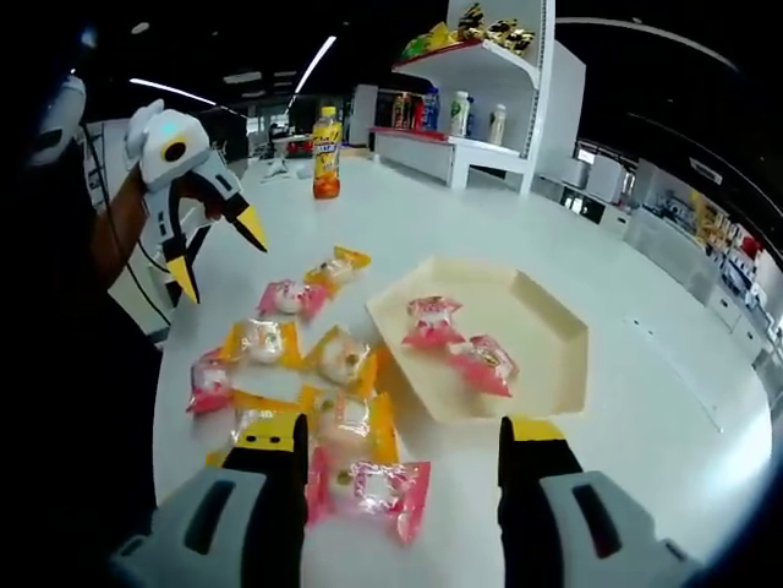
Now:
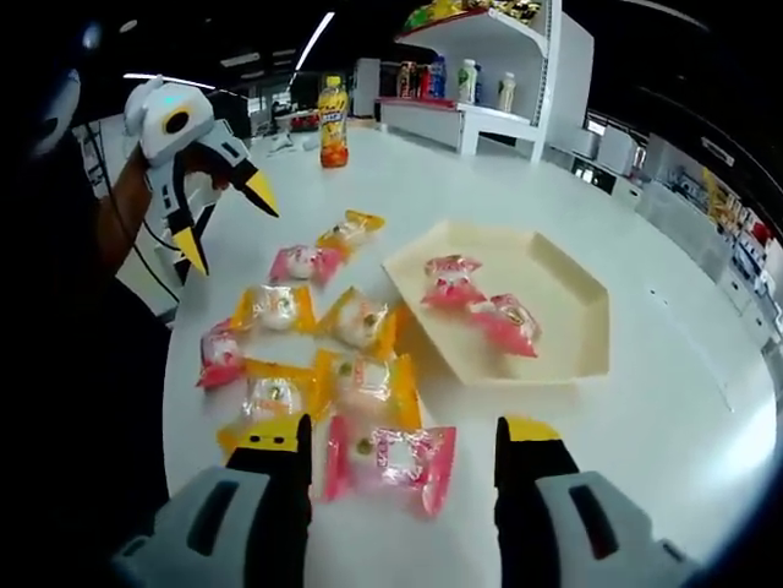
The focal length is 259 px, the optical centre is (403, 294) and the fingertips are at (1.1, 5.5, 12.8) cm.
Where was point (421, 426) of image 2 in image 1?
[398, 461]
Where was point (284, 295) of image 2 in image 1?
[271, 331]
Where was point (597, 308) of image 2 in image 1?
[577, 345]
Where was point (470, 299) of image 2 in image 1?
[449, 340]
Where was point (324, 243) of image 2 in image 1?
[312, 279]
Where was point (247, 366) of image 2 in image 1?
[235, 397]
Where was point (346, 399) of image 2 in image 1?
[328, 434]
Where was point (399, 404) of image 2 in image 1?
[377, 441]
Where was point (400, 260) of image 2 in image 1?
[384, 300]
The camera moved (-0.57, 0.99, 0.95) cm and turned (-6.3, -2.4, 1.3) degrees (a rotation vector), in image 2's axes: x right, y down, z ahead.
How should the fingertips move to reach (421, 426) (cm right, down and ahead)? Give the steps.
Match in image 1: (398, 461)
Lens distortion: too large to triangulate
Depth ~ 12.9 cm
Right of the camera ~ 1.0 cm
Down from the camera ~ 7.3 cm
Offset = (right, down, depth) - fingertips = (1.0, 7.3, 12.9) - (1.1, 5.5, 12.8) = (-0.1, 1.8, 0.1) cm
Would the fingertips close on that exact spot? maybe
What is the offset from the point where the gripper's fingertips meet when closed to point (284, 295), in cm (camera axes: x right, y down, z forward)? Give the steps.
Match in image 1: (271, 331)
Lens distortion: too large to triangulate
Depth ~ 19.2 cm
Right of the camera ~ -9.5 cm
Down from the camera ~ 0.1 cm
Offset = (right, down, depth) - fingertips = (-9.5, 0.1, 19.2) - (1.1, 5.5, 12.8) = (-10.6, -5.4, 6.4) cm
Would the fingertips close on that exact spot? no
